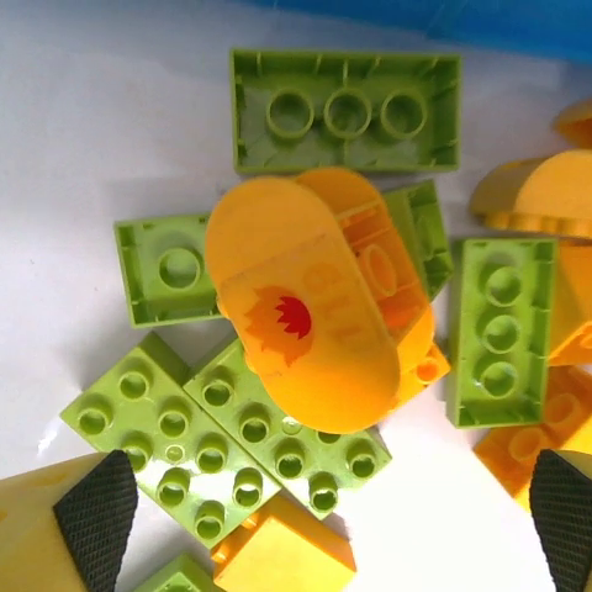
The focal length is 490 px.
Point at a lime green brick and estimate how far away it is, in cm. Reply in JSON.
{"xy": [193, 469], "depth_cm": 15.2}
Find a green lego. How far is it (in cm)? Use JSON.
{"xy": [363, 111], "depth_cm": 13.5}
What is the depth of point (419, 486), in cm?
18.0
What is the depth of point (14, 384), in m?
0.155
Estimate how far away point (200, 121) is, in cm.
14.9
